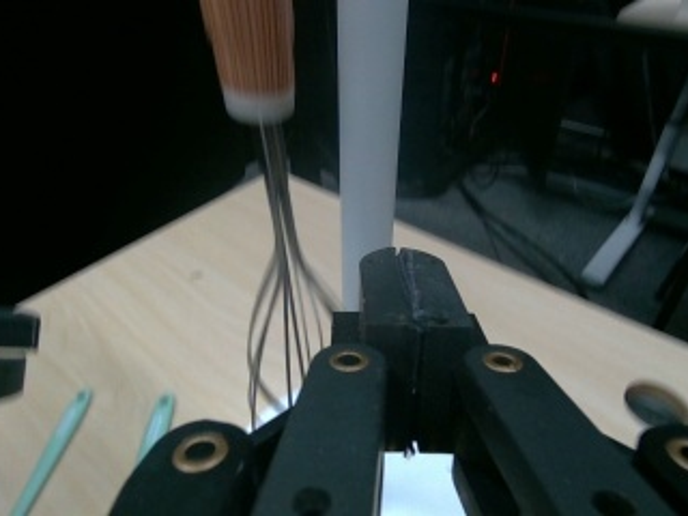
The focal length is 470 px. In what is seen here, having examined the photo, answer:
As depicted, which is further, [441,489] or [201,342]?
[201,342]

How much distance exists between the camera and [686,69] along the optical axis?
4.987ft

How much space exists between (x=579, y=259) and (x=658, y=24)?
0.795 m

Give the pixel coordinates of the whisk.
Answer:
[276, 291]

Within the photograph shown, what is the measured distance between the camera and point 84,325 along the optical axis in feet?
1.562

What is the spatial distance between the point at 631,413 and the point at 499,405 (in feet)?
1.286

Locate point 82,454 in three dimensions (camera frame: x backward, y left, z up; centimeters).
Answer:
(-36.6, 20.3, -15.3)

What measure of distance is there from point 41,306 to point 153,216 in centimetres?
102.1

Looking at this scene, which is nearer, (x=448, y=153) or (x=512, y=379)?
(x=512, y=379)

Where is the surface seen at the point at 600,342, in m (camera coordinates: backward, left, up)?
(-0.428, -0.240, -0.079)

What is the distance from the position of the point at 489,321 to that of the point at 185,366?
29.0 centimetres

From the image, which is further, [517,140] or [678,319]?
[517,140]

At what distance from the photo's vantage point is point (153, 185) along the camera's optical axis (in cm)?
143.2

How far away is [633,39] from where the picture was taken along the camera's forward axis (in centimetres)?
84.5

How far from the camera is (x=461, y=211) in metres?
1.702

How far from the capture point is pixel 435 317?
0.082m

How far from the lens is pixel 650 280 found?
4.544ft

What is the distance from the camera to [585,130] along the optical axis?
6.506ft
